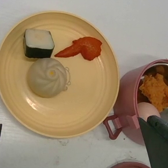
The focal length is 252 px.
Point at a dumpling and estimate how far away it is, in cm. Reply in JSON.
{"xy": [47, 77], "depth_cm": 36.4}
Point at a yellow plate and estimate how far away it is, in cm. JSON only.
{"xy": [90, 93], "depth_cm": 42.3}
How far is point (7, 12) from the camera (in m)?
0.40
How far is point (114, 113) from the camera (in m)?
0.44
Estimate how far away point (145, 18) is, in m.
0.50
